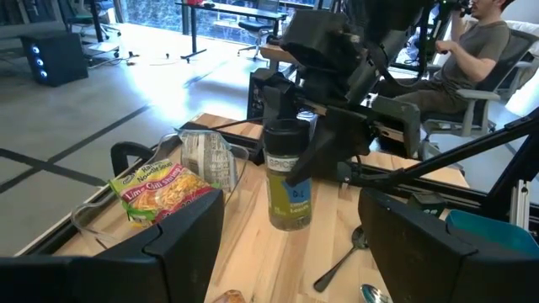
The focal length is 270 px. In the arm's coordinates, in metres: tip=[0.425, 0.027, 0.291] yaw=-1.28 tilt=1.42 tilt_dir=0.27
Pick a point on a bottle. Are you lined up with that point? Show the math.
Bottle: pixel (285, 130)
Going straight down, the gripper lands: below the picture
Error right in the picture ≈ 0.004 m
Error up in the picture ≈ 0.131 m
Picture right, in the arm's axes = (cos(yaw), sin(yaw)) = (cos(-1.28), sin(-1.28)) = (0.287, -0.958)
Picture up, in the arm's axes = (-sin(yaw), cos(yaw)) = (0.958, 0.287)
Move = error right * picture right + error up * picture up = 0.004 * (0.287, -0.958) + 0.131 * (0.958, 0.287) = (0.127, 0.034) m
Goal = tip + move = (0.425, 0.027) + (0.127, 0.034) = (0.552, 0.061) m
Length of the move = sqrt(0.127^2 + 0.034^2) = 0.131 m
Lined up (within 0.02 m)? 0.131 >= 0.02, so no
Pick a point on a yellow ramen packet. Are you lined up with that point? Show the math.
Yellow ramen packet: pixel (163, 186)
Going straight down, the gripper lands: below the picture
Error right in the picture ≈ -0.156 m
Error up in the picture ≈ 0.256 m
Picture right, in the arm's axes = (cos(yaw), sin(yaw)) = (cos(-1.28), sin(-1.28)) = (0.287, -0.958)
Picture up, in the arm's axes = (-sin(yaw), cos(yaw)) = (0.958, 0.287)
Move = error right * picture right + error up * picture up = -0.156 * (0.287, -0.958) + 0.256 * (0.958, 0.287) = (0.200, 0.223) m
Goal = tip + move = (0.425, 0.027) + (0.200, 0.223) = (0.625, 0.250) m
Length of the move = sqrt(0.200^2 + 0.223^2) = 0.300 m
Lined up (within 0.02 m)? 0.300 >= 0.02, so no
